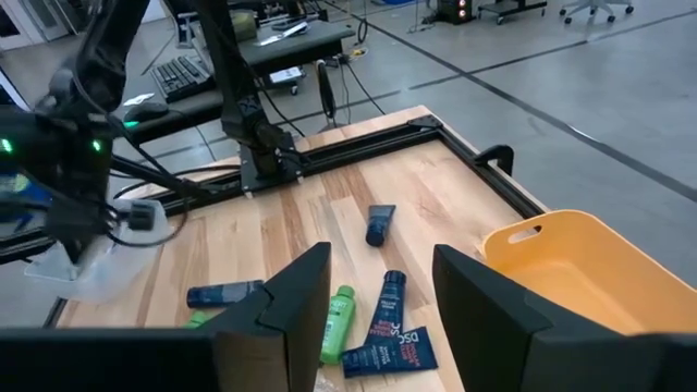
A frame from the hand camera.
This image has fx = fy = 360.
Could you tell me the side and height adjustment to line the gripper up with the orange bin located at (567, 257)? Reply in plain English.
The gripper is lined up with the orange bin located at (567, 257) once it moves 10.6 inches right and 6.9 inches down.
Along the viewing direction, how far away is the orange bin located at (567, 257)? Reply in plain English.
The orange bin located at (567, 257) lies at roughly 17.8 inches from the camera.
